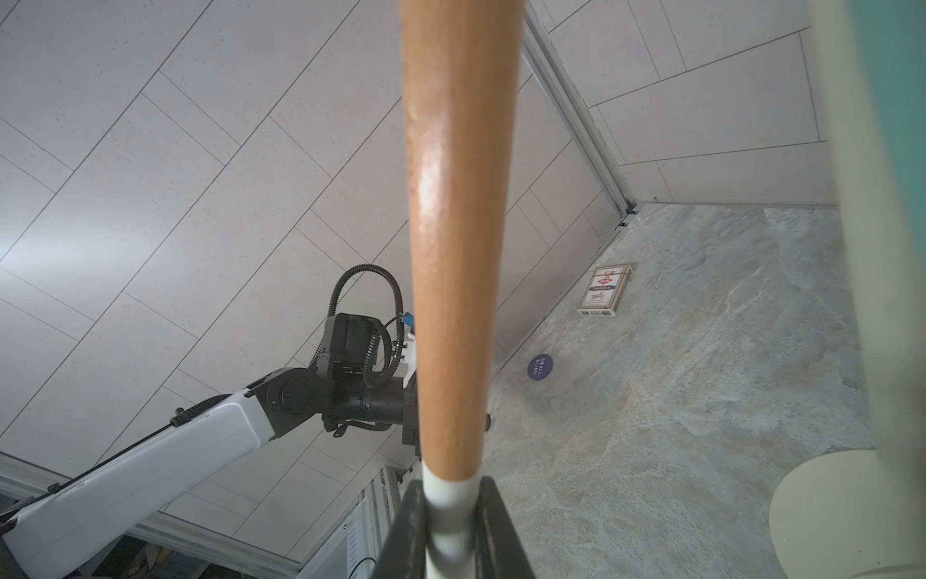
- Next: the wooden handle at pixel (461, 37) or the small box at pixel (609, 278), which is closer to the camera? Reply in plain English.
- In this photo, of the wooden handle at pixel (461, 37) and the small box at pixel (609, 278), the one closer to the camera is the wooden handle.
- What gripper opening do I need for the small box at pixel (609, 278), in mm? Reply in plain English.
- Side to side, the width of the small box at pixel (609, 278) is about 64 mm.
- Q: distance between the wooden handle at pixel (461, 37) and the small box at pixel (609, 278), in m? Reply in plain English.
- The distance from the wooden handle at pixel (461, 37) to the small box at pixel (609, 278) is 0.605 m.
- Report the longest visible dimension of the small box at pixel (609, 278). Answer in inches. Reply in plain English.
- Tip to tip, the small box at pixel (609, 278) measures about 3.7 in.
